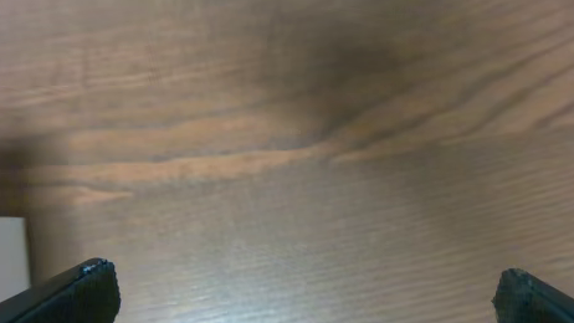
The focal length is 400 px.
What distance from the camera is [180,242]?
0.28m

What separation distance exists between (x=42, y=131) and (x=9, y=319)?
0.869 ft

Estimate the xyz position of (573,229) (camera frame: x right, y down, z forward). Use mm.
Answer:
(189, 45, 258)

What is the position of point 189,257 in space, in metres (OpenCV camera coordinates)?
(-0.065, 0.064, 0.274)

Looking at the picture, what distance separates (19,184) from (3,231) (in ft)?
0.14

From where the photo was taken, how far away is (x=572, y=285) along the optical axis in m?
0.25

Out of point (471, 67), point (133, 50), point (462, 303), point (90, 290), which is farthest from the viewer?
point (133, 50)

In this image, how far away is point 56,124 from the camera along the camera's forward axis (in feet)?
0.97

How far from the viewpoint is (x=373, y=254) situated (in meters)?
0.27

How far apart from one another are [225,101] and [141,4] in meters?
0.10

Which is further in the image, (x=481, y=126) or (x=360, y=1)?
(x=360, y=1)

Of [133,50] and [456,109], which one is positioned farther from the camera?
[133,50]

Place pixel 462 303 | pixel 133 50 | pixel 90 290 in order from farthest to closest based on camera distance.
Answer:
1. pixel 133 50
2. pixel 462 303
3. pixel 90 290

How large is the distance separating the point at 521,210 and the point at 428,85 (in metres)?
0.10

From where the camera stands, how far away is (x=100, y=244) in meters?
0.28

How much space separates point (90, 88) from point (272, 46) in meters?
0.14

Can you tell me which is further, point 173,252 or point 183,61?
point 183,61

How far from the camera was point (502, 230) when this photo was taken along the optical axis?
10.30 inches

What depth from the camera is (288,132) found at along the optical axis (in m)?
0.28

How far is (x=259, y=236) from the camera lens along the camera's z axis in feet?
0.90

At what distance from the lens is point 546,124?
0.27 m

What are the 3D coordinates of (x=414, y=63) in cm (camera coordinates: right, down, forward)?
(9.2, -7.0, 28.4)

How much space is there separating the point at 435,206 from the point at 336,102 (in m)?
0.10
